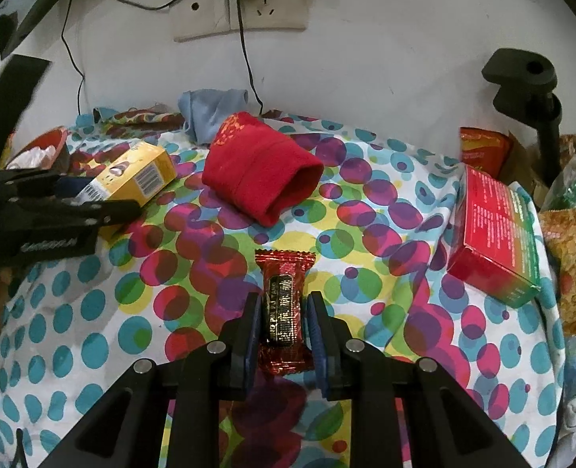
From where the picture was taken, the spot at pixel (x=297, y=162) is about 15 cm away.
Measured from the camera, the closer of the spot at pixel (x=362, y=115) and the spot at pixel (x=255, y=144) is the spot at pixel (x=255, y=144).
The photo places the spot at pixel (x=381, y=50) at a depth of 18 cm.
